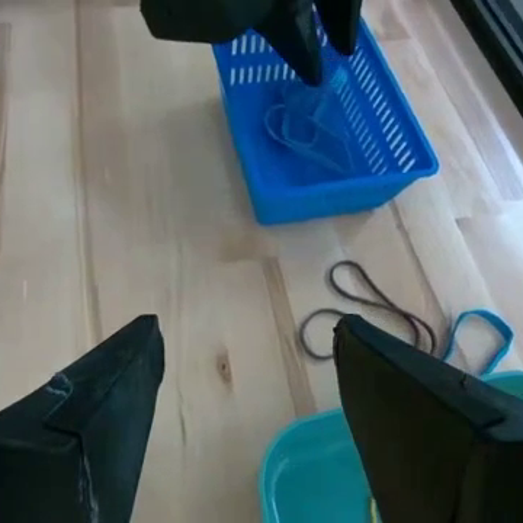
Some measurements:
<question>Which side of the blue basket at (x=298, y=189) are the jaws on in the picture, left or right?</question>
<answer>left</answer>
<question>Is the tool center point of the end effector to the left of the teal basket at (x=311, y=477)? Reply YES or NO.</question>
<answer>YES.</answer>
<question>Considering only the image's vertical axis, to reach the teal basket at (x=311, y=477), which way does the blue basket at (x=298, y=189) need to move?</question>
<answer>down</answer>
